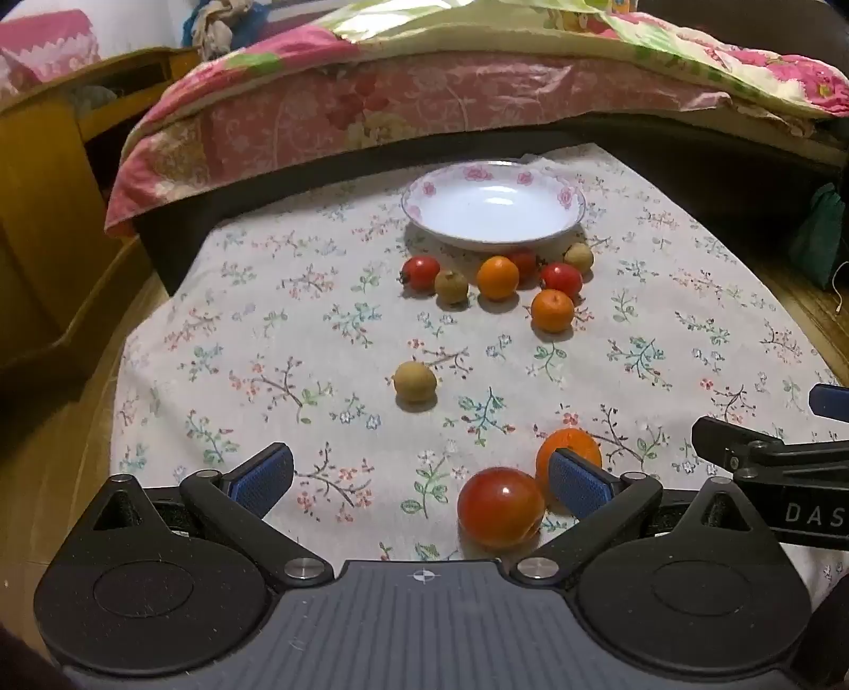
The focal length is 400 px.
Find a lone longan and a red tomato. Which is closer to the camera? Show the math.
Lone longan: at (415, 381), depth: about 23.7 cm
Red tomato: at (500, 507), depth: about 16.4 cm
Comparison: 16.4 < 23.7
Answer: red tomato
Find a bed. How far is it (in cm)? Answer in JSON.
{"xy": [425, 96], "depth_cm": 41.4}
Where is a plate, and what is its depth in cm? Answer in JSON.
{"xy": [494, 205], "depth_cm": 39.5}
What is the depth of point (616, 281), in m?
0.31
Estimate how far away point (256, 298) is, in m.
0.33
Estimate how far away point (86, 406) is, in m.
0.60
